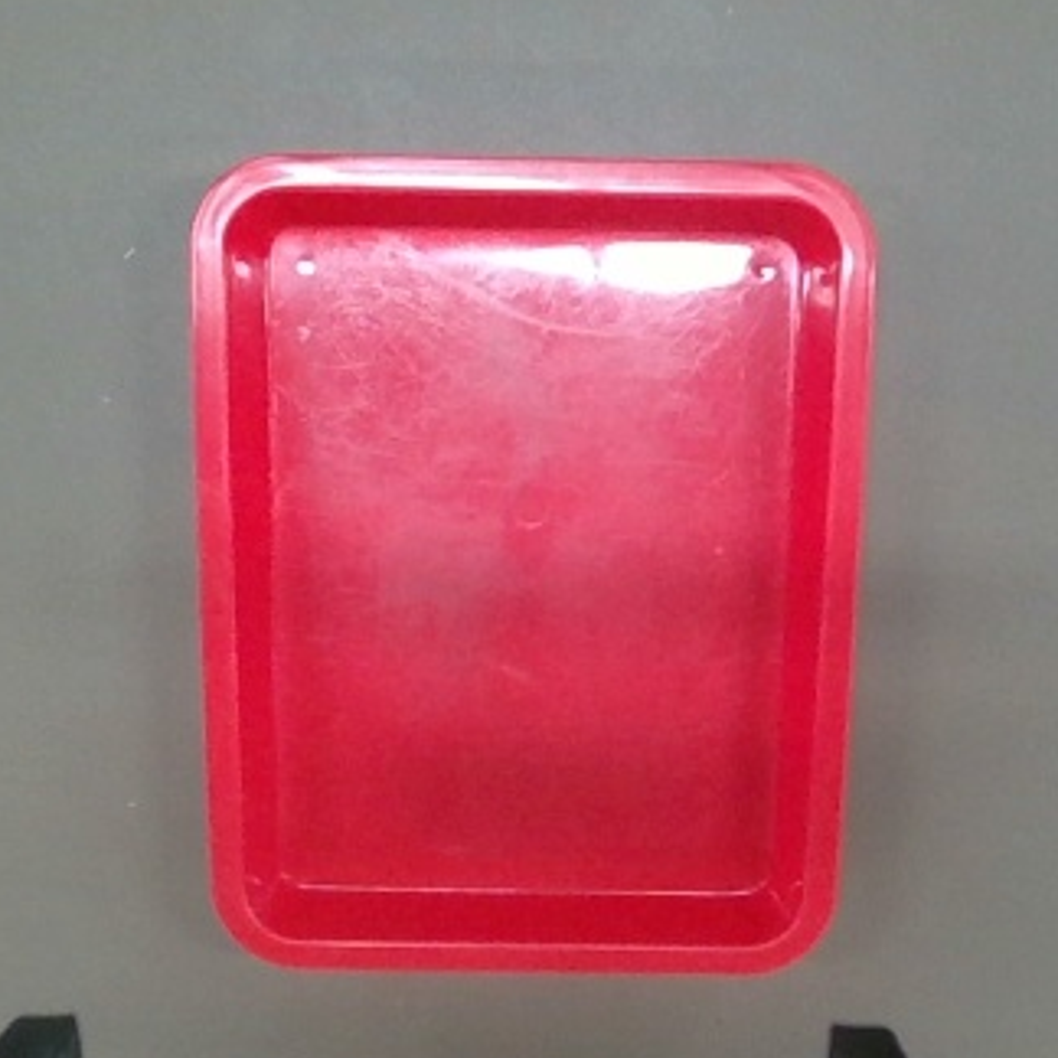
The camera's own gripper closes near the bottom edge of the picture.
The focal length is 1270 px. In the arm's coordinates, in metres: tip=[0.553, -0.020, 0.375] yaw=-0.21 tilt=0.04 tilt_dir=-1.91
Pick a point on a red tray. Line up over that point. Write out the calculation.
Red tray: at (530, 416)
Spot straight below the gripper: (520, 596)
Error right in the image ≈ 0.005 m
Error up in the image ≈ 0.076 m
Image right, in the arm's axes = (cos(yaw), sin(yaw)) = (cos(-0.21), sin(-0.21)) = (0.978, -0.208)
Image up, in the arm's axes = (-sin(yaw), cos(yaw)) = (0.208, 0.978)
Move = error right × image right + error up × image up = 0.005 × (0.978, -0.208) + 0.076 × (0.208, 0.978) = (0.021, 0.073) m
New position = tip + move = (0.553, -0.020) + (0.021, 0.073) = (0.574, 0.053) m
Distance to move = √(0.021² + 0.073²) = 0.076 m
Lined up to begin with (within 0.02 m)? 0.076 ≥ 0.02, so no
